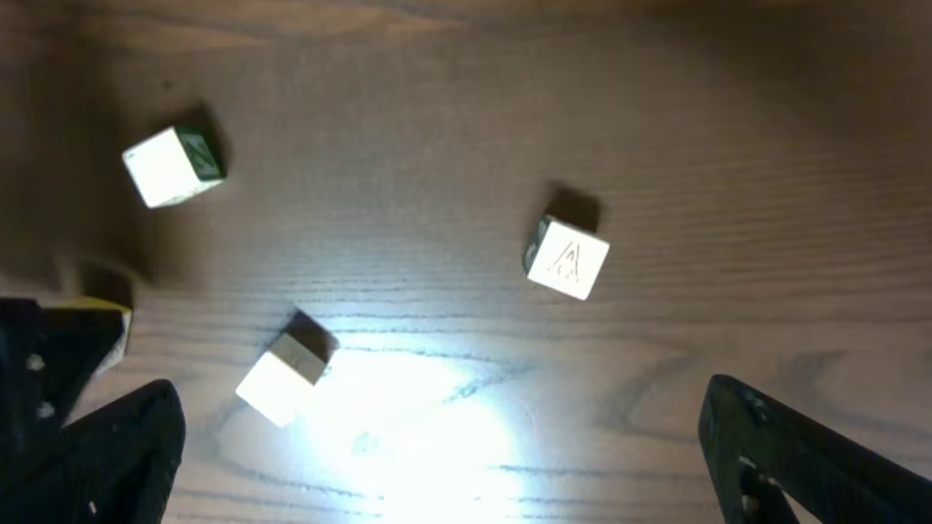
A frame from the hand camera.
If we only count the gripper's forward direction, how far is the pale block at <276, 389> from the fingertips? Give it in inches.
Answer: 5.3 in forward.
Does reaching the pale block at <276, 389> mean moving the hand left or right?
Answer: Easy: left.
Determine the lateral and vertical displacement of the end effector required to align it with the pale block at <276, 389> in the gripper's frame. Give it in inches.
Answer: Move 3.1 in left and 4.4 in down.
